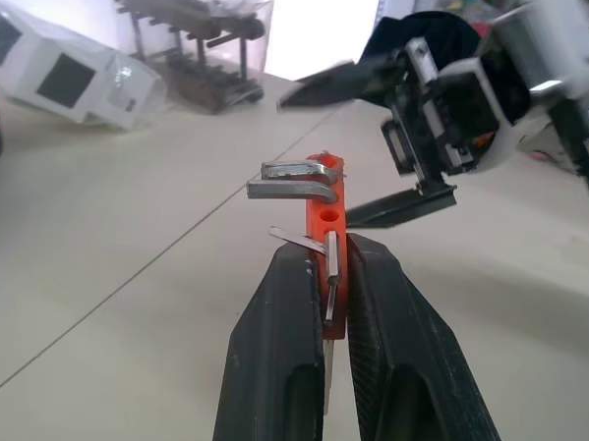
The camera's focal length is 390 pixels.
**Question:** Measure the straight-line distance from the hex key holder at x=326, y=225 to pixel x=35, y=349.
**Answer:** 225 millimeters.

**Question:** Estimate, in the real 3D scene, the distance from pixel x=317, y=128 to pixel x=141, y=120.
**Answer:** 241 millimeters.

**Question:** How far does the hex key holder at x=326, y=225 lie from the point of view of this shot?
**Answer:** 91 millimeters.

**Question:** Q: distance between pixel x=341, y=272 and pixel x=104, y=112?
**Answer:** 437 millimeters.

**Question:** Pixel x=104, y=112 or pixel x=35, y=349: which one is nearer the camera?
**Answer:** Pixel x=35, y=349.

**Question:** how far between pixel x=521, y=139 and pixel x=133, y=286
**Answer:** 261 millimeters.

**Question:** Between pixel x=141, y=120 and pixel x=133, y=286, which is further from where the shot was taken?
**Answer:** Pixel x=141, y=120.

